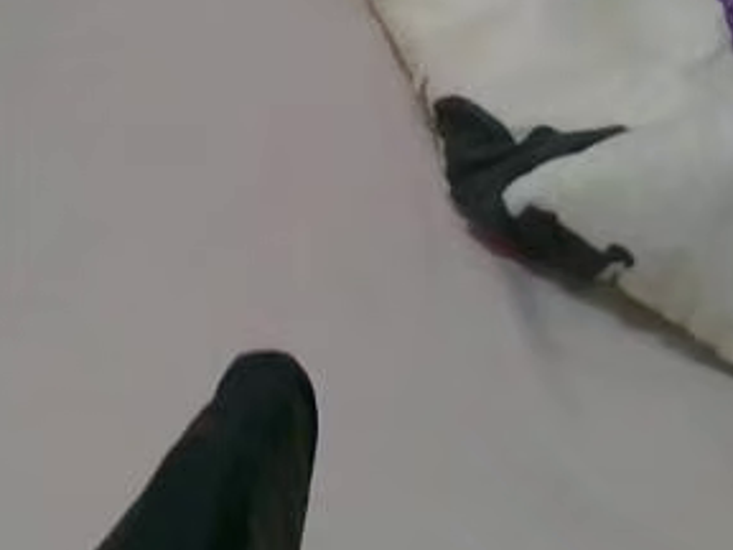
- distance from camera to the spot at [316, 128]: 68.0 centimetres
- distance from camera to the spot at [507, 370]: 52.8 centimetres
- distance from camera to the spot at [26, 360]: 57.6 centimetres
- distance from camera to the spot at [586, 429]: 49.9 centimetres
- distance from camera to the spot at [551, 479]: 48.4 centimetres
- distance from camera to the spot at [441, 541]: 47.1 centimetres
